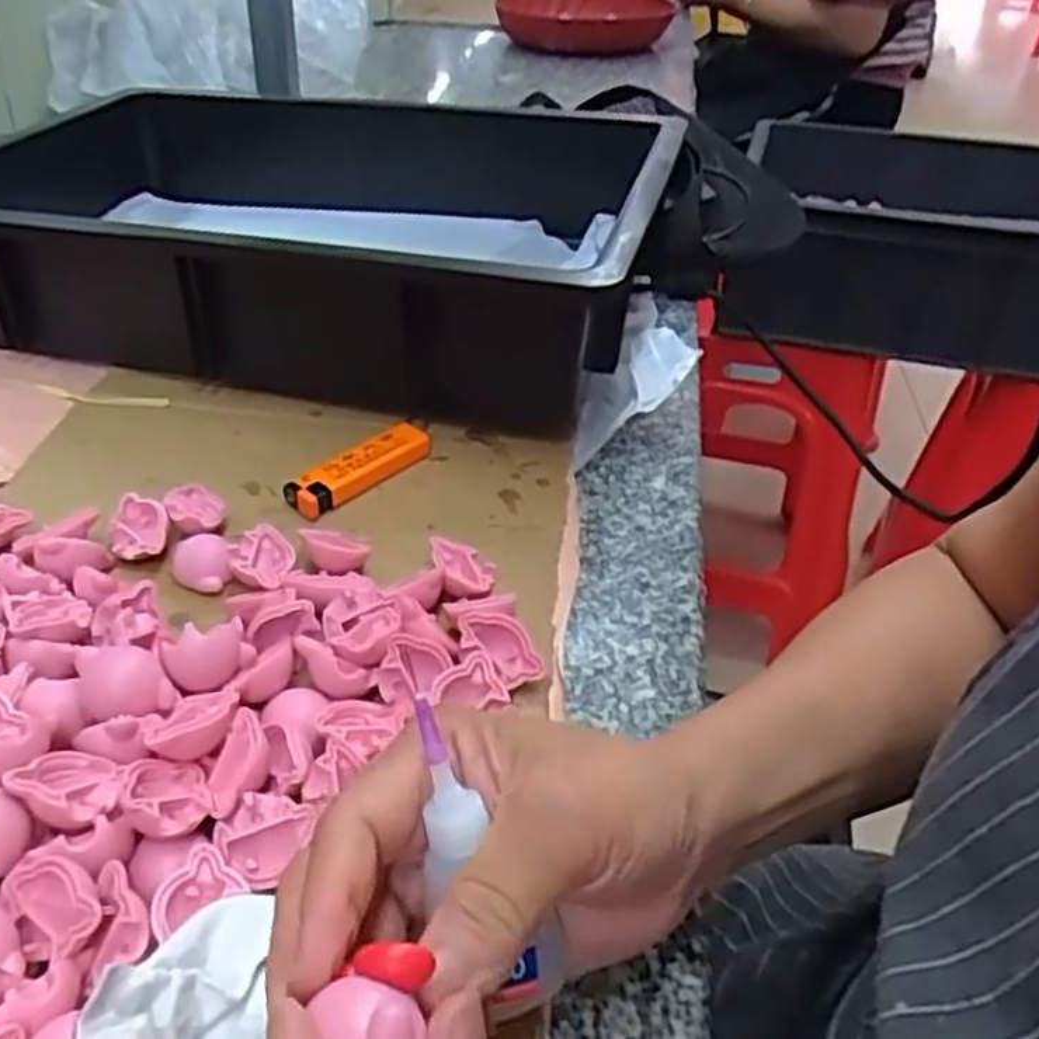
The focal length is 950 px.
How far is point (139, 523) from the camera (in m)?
0.417
